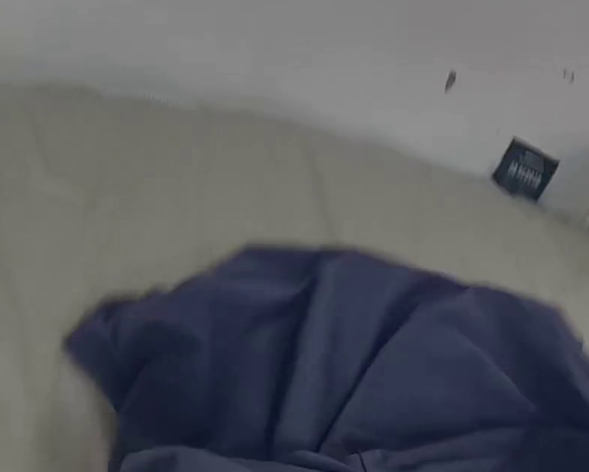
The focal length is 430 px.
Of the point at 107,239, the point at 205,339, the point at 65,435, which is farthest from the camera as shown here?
the point at 107,239

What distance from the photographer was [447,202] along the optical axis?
2.436ft

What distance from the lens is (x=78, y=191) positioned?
17.60 inches

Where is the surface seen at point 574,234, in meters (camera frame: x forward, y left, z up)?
(0.896, -0.662, 0.048)

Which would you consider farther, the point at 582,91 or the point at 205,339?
the point at 582,91

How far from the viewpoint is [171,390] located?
25.4cm

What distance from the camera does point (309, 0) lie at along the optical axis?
2.514 feet

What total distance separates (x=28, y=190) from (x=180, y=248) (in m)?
0.199

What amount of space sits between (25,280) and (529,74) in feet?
3.375

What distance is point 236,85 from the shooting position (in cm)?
84.9

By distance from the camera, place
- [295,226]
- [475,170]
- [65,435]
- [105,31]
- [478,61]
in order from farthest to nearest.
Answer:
[475,170] > [478,61] > [105,31] > [295,226] > [65,435]

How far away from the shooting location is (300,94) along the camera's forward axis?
87.5 centimetres

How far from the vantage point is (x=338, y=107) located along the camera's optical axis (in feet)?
2.951

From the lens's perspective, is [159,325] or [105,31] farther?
[105,31]

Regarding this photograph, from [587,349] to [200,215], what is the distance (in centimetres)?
55.9

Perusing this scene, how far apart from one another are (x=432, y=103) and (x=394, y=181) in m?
0.306

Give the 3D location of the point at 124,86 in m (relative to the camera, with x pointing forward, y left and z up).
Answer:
(0.806, 0.328, 0.321)

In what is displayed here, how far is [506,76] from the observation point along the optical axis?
87.4 cm

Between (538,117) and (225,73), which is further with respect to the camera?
(538,117)

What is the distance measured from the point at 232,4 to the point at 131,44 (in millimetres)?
203

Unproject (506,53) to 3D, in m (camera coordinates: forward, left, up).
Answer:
(0.843, -0.457, 0.430)

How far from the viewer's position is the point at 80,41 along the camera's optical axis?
29.24 inches

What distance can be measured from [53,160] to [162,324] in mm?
331
